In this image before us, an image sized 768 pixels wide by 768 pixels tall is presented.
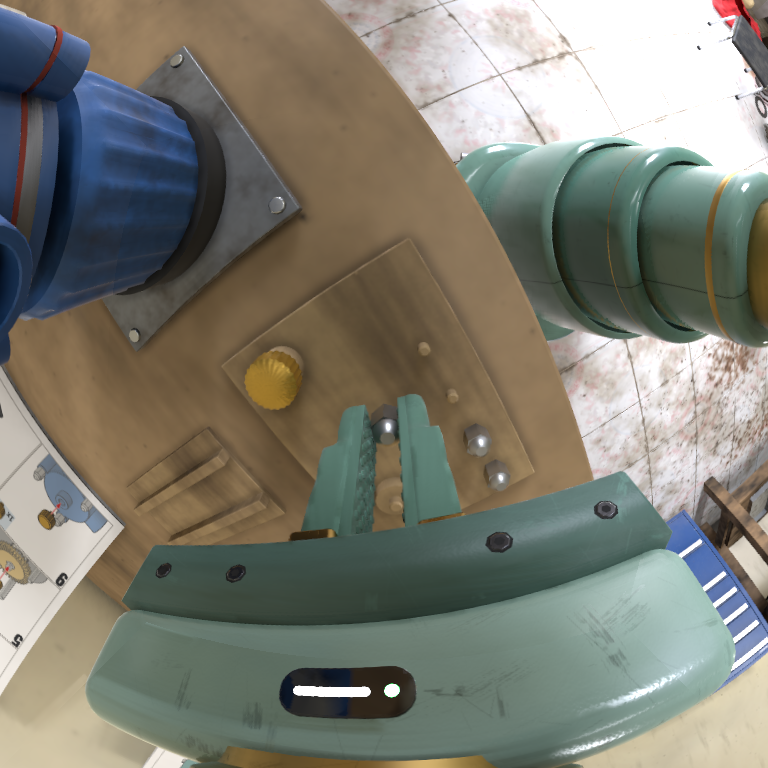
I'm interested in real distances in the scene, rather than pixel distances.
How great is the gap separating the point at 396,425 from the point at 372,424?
0.010 meters

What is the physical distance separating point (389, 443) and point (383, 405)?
0.018 metres

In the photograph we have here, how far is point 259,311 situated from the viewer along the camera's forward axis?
0.175 metres

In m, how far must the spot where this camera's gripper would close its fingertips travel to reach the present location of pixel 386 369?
0.036

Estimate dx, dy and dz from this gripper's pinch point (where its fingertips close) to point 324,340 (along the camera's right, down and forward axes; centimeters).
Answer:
(-3.1, -3.7, 2.1)

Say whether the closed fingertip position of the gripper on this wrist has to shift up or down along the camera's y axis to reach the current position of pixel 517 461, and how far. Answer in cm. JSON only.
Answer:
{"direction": "down", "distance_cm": 3.2}

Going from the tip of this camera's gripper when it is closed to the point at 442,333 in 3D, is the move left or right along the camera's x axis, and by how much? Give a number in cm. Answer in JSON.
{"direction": "right", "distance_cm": 2.8}

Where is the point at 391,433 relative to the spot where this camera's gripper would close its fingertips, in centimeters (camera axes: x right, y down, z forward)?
(0.2, 0.4, -1.1)

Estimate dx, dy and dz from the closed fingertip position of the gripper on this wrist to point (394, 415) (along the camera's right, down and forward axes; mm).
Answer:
(3, -3, -5)

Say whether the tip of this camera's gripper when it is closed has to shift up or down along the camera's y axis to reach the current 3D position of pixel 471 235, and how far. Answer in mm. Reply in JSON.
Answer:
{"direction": "up", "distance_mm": 89}

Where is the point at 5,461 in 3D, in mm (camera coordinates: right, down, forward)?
(-327, 67, 171)

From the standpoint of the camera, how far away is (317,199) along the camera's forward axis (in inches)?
6.00

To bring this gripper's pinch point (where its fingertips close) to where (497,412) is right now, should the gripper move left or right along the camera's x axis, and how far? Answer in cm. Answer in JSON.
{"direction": "right", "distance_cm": 6.2}

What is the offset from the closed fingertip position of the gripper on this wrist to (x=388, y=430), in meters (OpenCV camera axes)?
(0.001, 0.003, -0.011)

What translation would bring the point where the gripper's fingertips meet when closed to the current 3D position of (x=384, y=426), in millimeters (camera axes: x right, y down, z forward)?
(-1, 1, -11)

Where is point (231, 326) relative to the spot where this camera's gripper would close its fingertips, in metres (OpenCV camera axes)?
(-0.084, -0.047, 0.026)

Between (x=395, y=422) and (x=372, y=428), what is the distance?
0.033ft

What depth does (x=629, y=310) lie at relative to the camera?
1.062 ft

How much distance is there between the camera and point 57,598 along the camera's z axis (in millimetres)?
171

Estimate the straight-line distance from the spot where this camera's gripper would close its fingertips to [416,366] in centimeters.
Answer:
3.9
